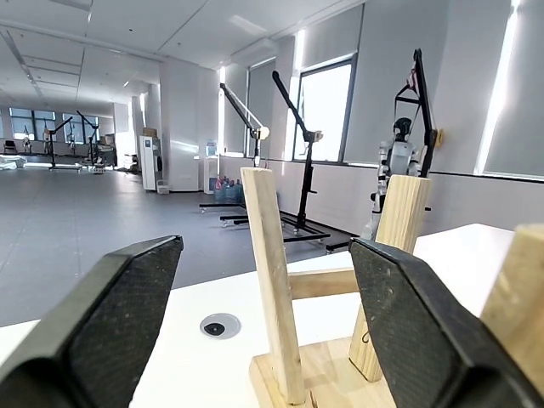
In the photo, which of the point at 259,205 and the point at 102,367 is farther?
the point at 259,205

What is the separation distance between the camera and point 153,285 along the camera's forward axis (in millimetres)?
76

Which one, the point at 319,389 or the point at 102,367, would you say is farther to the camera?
the point at 319,389

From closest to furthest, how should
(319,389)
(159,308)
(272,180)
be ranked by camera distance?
(159,308) < (272,180) < (319,389)

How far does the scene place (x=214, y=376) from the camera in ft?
0.905

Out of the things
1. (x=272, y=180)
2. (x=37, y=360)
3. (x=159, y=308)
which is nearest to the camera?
(x=37, y=360)

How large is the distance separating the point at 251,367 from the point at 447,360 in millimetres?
228

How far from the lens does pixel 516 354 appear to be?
0.081 metres

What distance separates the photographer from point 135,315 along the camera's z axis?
0.068 m

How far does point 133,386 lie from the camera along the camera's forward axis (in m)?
0.067

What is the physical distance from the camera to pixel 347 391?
233 millimetres

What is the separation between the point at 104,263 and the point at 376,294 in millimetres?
78

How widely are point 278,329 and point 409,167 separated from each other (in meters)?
2.189

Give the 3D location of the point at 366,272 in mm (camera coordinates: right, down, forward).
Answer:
(32, 17, 87)

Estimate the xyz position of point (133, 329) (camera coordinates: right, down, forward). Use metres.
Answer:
(-0.036, 0.028, 0.068)

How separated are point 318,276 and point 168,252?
14.2cm

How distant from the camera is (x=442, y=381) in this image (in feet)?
0.253

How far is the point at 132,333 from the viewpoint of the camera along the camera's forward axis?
0.067m

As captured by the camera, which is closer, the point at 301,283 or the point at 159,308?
the point at 159,308

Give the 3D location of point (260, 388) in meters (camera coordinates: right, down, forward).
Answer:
(-0.010, 0.149, 0.232)

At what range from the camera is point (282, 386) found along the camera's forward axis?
0.209 m

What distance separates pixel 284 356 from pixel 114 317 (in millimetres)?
163

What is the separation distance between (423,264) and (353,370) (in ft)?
0.741
